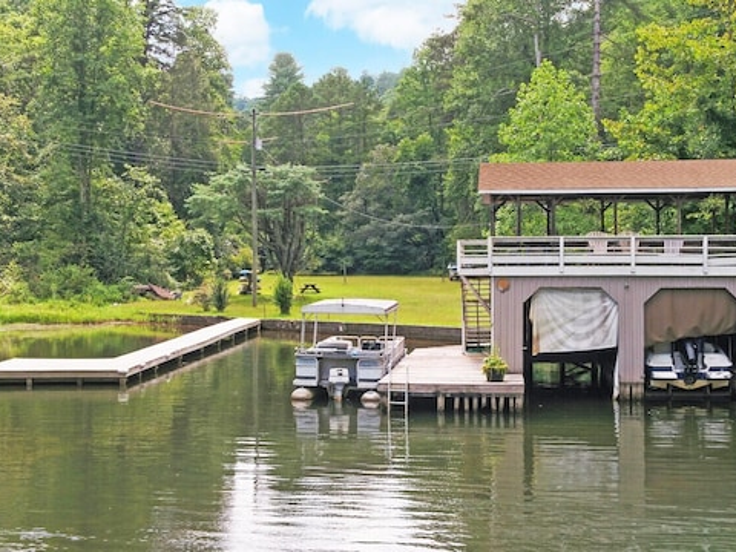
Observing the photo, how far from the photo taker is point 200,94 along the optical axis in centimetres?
7236

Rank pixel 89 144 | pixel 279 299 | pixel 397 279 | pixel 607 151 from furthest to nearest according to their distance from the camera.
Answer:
pixel 397 279, pixel 89 144, pixel 279 299, pixel 607 151

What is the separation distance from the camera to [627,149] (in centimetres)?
3338

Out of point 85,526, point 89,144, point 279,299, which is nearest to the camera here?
point 85,526

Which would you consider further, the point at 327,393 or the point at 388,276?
the point at 388,276

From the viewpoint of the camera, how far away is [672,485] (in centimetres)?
1581

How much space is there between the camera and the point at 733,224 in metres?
28.6

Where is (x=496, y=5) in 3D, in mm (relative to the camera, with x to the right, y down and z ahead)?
(7495, -15840, 54129)

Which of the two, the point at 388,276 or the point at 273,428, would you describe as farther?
the point at 388,276

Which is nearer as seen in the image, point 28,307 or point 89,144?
point 28,307

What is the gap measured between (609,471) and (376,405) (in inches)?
290

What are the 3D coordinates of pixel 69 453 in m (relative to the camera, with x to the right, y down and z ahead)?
(-5.84, 3.47, 18.44)

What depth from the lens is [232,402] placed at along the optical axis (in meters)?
24.2

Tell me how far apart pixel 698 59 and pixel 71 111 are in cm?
3769

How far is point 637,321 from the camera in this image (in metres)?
22.9

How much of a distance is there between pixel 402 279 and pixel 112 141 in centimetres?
2210

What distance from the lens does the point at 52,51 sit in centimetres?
5413

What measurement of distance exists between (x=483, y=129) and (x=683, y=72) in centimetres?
2432

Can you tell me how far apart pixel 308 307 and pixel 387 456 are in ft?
20.7

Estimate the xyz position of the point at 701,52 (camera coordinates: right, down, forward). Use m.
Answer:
(10.96, -7.33, 30.14)

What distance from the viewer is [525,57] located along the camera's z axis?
185 ft

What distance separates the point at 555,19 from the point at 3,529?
1914 inches

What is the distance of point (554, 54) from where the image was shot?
54.7m
